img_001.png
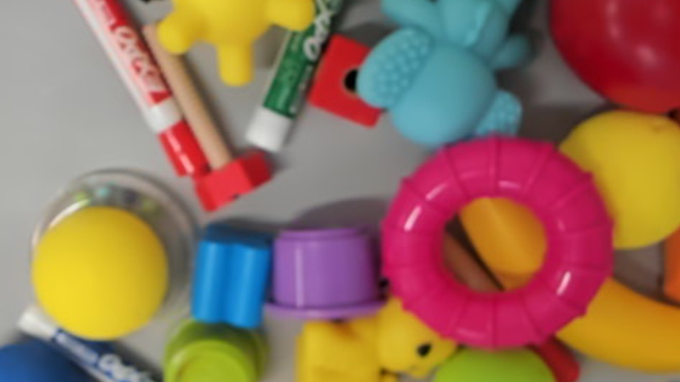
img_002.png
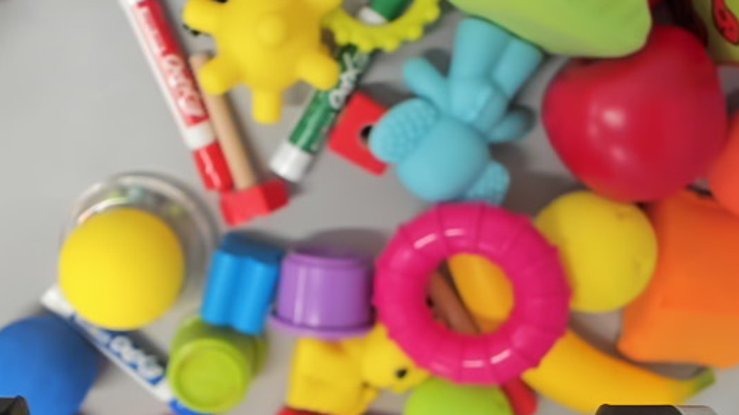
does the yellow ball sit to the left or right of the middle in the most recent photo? left
